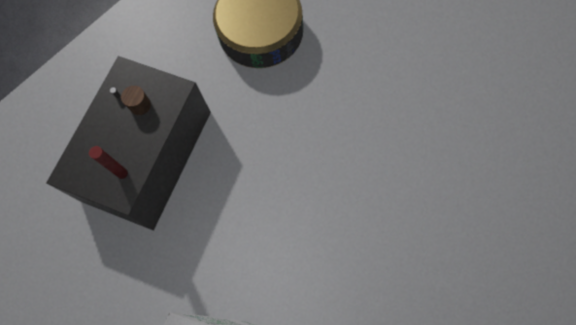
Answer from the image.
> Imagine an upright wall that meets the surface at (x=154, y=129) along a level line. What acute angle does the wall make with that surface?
90 degrees.
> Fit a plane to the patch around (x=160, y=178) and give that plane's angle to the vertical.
0 degrees.
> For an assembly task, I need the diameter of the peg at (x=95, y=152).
0.9cm.
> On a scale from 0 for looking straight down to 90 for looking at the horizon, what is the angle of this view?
20 degrees.
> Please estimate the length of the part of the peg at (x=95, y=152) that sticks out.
4.8cm.
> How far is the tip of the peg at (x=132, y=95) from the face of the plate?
1.7cm.
